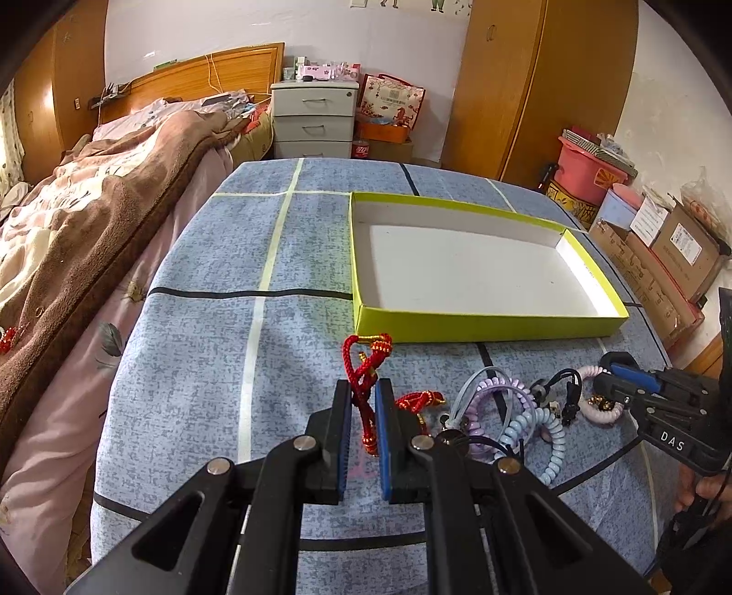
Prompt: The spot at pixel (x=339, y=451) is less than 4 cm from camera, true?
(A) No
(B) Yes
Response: A

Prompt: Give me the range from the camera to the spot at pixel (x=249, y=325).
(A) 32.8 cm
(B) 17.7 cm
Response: B

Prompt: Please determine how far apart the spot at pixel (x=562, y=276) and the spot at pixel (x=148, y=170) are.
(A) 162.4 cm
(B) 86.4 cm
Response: B

